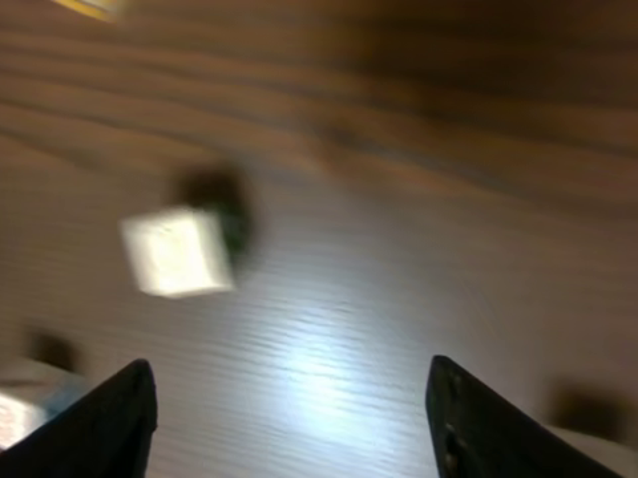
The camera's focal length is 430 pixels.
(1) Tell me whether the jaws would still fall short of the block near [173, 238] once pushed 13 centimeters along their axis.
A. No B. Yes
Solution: A
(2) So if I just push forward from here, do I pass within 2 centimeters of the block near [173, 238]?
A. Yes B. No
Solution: B
